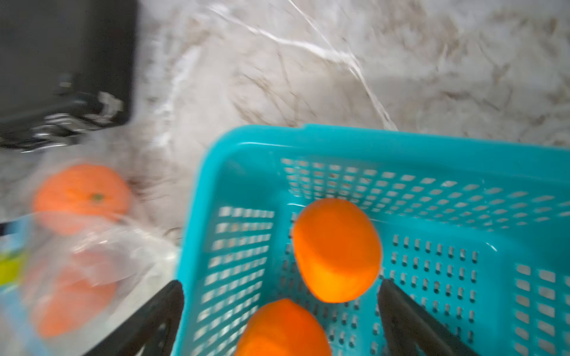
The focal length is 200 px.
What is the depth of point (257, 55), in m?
0.259
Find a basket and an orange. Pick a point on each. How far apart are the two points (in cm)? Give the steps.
Basket: at (466, 204), depth ≈ 13.4 cm
Orange: at (337, 245), depth ≈ 13.8 cm
Offset across the image ≈ 8.9 cm
Depth offset = 13.8 - 13.4 = 0.4 cm
Total distance = √(offset across the image² + depth offset²) = √(8.9² + 0.4²) = 8.9 cm
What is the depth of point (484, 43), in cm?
20.2
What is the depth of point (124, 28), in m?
0.283
